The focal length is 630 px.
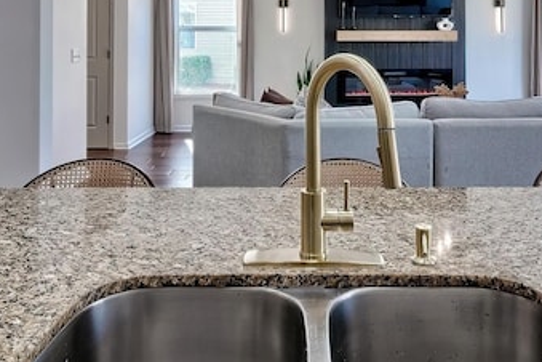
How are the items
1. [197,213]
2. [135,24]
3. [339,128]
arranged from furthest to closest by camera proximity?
[135,24] → [339,128] → [197,213]

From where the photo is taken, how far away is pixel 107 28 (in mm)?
6967

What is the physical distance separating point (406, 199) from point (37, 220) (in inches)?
29.9

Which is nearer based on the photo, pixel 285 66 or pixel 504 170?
pixel 504 170

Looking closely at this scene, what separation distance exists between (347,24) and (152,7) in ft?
7.97

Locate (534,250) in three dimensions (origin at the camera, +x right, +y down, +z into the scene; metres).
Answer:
(0.43, 0.11, 1.00)

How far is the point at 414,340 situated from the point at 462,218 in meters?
0.38

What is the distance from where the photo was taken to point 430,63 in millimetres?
7545

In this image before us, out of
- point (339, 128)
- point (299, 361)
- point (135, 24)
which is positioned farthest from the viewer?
point (135, 24)

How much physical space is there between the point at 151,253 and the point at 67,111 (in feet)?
15.3

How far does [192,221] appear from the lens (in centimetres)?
123

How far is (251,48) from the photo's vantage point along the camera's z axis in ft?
25.6

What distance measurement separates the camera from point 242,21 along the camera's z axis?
7743mm

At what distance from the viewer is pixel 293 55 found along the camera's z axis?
25.7 ft

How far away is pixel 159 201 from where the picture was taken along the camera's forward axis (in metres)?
1.42

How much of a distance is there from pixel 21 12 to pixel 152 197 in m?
1.70

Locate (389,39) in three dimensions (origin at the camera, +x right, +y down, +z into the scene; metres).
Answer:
(1.44, -1.72, 7.45)

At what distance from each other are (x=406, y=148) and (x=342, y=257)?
2.47m

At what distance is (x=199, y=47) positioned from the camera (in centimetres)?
808

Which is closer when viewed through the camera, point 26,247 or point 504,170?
point 26,247

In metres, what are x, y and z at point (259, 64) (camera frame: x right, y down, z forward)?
(-0.14, -1.47, 7.92)

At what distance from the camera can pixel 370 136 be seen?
336 centimetres

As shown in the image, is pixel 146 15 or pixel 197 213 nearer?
pixel 197 213
